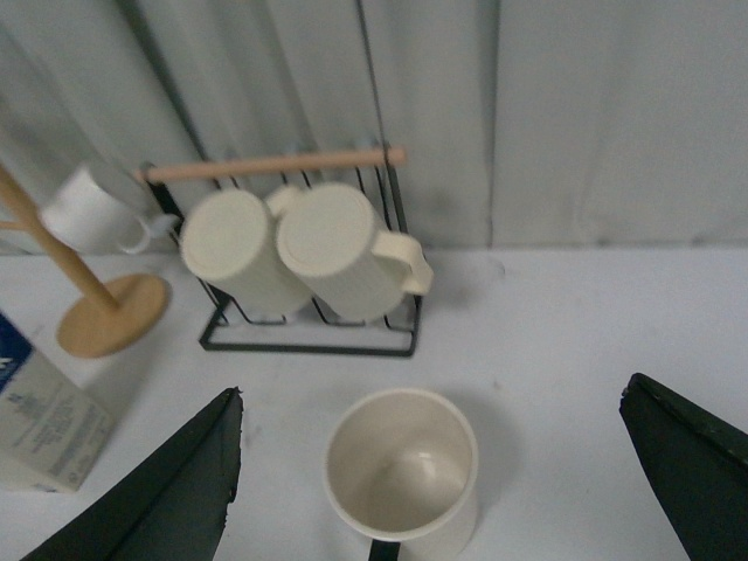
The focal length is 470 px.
[INFO] the cup seen at column 97, row 213 lateral offset from the fingertips (meters): left by 0.272
[INFO] sideways alignment to the white mug seen at column 336, row 244 (meters): left by 0.036
[INFO] lens-to-cup seen at column 97, row 213 distance (meters): 0.439
[INFO] lens-to-white mug seen at column 336, row 244 distance (meters): 0.326
